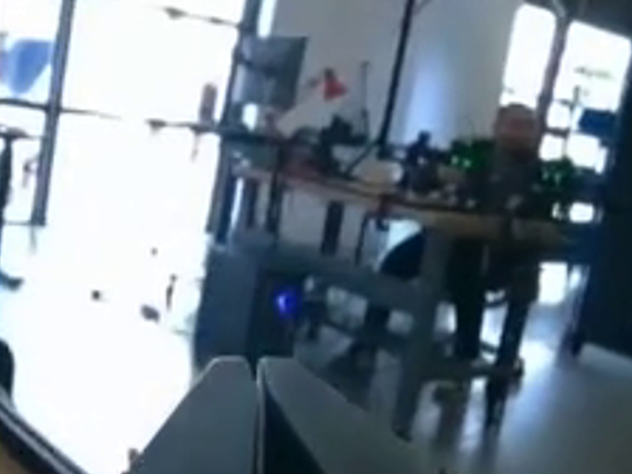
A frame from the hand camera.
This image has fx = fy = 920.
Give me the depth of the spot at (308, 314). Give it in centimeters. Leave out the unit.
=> 388.1
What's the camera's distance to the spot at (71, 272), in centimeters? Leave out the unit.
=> 485.3
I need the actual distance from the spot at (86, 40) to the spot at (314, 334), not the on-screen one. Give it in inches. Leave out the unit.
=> 89.8
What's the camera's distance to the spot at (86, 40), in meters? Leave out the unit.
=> 5.036
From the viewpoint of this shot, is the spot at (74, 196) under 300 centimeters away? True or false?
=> false
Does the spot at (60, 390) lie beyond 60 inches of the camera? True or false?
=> true
